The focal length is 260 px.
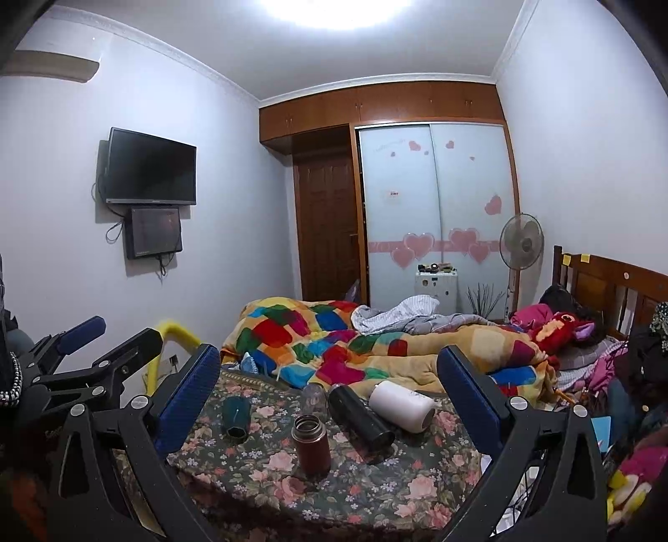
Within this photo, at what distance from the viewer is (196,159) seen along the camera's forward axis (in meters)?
1.67

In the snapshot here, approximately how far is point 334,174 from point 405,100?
1.29 metres

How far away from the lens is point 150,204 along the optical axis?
125.0 centimetres

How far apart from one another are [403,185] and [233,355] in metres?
2.00

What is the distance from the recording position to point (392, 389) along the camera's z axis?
19.95 inches

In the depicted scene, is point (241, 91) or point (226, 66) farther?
point (241, 91)

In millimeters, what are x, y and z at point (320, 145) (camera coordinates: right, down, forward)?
(-55, -1582, 2860)

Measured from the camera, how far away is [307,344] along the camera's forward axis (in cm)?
114.5

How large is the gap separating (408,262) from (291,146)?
1916 mm

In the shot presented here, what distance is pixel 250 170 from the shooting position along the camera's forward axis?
2.41m

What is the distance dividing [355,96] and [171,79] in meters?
1.75

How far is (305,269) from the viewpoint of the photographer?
3348 millimetres

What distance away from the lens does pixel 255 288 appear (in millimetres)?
2521

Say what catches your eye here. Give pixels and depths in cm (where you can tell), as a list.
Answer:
- floral-cloth table (259, 471): 38.7 cm
- white cup (402, 405): 46.2 cm
- dark green cup (236, 416): 49.1 cm
- black flask (361, 419): 45.7 cm
- clear glass cup (314, 399)
- red-brown flask (310, 445): 35.8 cm

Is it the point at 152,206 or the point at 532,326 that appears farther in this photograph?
the point at 152,206

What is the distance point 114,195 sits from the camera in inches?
38.57

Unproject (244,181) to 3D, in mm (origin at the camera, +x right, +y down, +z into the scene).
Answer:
(-792, -923, 2313)
